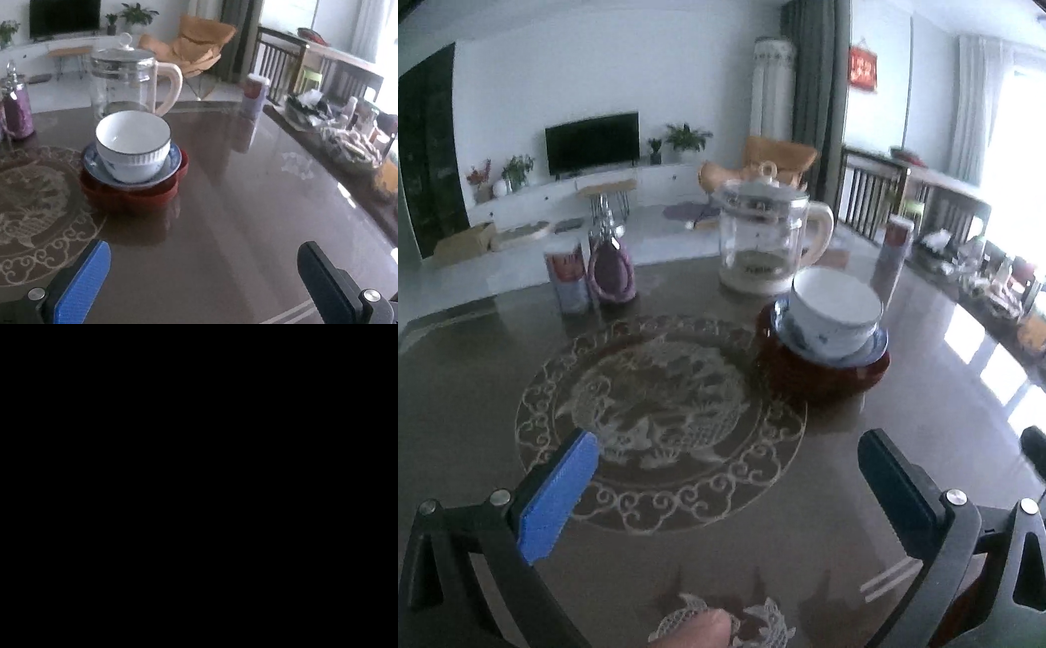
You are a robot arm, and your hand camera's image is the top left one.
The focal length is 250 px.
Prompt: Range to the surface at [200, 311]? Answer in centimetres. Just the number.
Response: 25.7

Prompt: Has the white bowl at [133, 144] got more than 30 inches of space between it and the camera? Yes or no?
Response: no

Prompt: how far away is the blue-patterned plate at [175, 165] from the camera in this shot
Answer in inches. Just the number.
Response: 14.6

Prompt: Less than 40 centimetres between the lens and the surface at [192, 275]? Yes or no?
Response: yes

